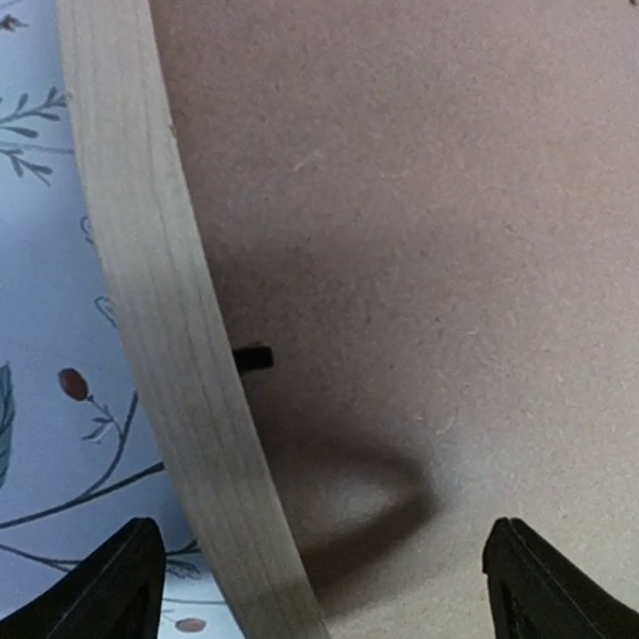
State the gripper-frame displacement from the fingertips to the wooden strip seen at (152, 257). 2.9 cm to the left, 6.3 cm up and 0.9 cm forward
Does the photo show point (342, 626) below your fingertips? yes
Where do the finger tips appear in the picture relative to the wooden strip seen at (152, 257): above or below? below
